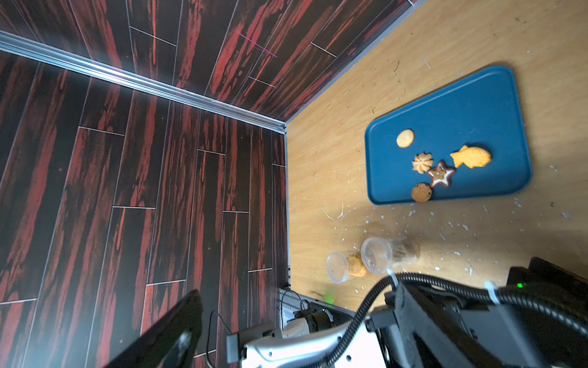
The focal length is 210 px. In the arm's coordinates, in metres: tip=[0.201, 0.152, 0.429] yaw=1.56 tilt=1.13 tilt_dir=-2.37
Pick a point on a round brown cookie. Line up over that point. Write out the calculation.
Round brown cookie: pixel (421, 190)
Going straight down, the gripper lands at: (521, 255)
Offset right in the picture ≈ -0.128 m
Offset up in the picture ≈ 0.115 m
Picture right, in the arm's axes = (cos(yaw), sin(yaw)) = (cos(1.56), sin(1.56)) = (0.011, 1.000)
Picture up, in the arm's axes = (-sin(yaw), cos(yaw)) = (-1.000, 0.011)
Move = offset right * picture right + offset up * picture up = -0.128 * (0.011, 1.000) + 0.115 * (-1.000, 0.011) = (-0.116, -0.127) m
New position = tip + move = (0.201, 0.152) + (-0.116, -0.127) = (0.085, 0.025) m
Length of the move = sqrt((-0.116)^2 + (-0.127)^2) = 0.172 m
Lined up to begin with (within 0.02 m)? 0.172 >= 0.02, so no
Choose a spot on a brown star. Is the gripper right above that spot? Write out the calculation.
Brown star: pixel (442, 173)
Going straight down, the gripper lands at: (521, 255)
Offset right in the picture ≈ -0.085 m
Offset up in the picture ≈ 0.141 m
Picture right, in the arm's axes = (cos(yaw), sin(yaw)) = (cos(1.56), sin(1.56)) = (0.011, 1.000)
Picture up, in the arm's axes = (-sin(yaw), cos(yaw)) = (-1.000, 0.011)
Move = offset right * picture right + offset up * picture up = -0.085 * (0.011, 1.000) + 0.141 * (-1.000, 0.011) = (-0.142, -0.083) m
New position = tip + move = (0.201, 0.152) + (-0.142, -0.083) = (0.059, 0.069) m
Length of the move = sqrt((-0.142)^2 + (-0.083)^2) = 0.164 m
Lined up (within 0.02 m)? 0.164 >= 0.02, so no
